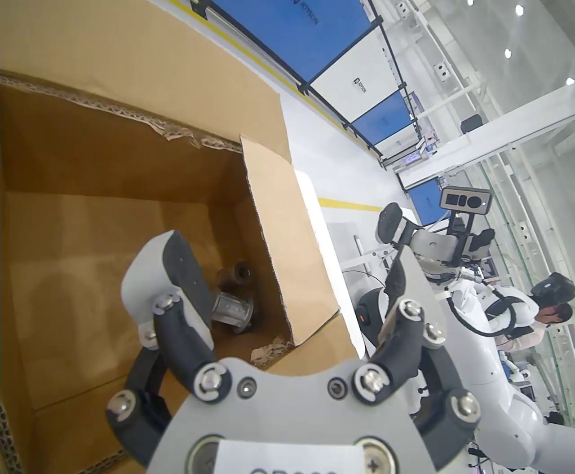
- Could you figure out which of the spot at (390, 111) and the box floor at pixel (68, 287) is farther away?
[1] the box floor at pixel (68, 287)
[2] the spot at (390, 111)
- [2]
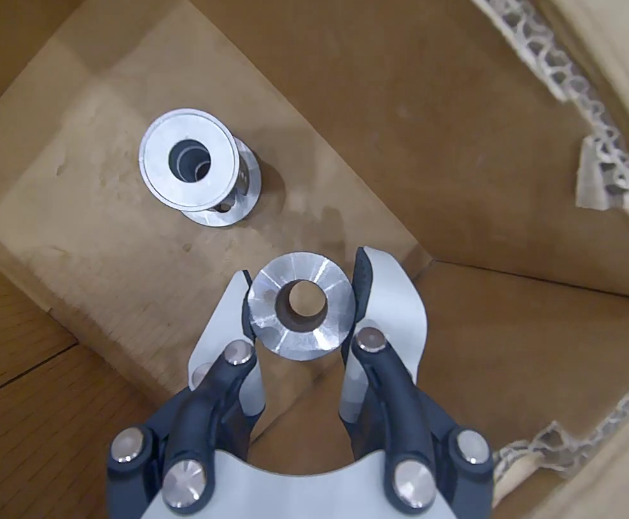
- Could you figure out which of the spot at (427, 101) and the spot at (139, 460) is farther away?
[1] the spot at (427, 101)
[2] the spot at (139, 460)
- [1]
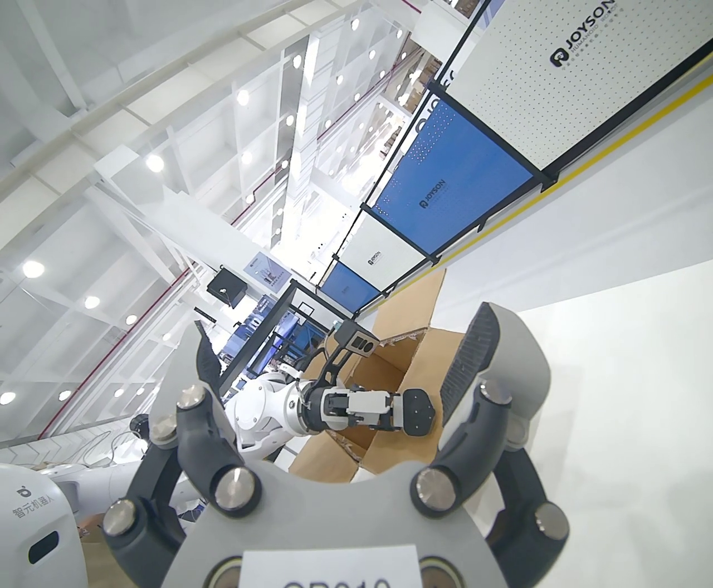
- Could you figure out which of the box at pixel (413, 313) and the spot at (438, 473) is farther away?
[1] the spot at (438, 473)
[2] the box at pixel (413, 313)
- [2]
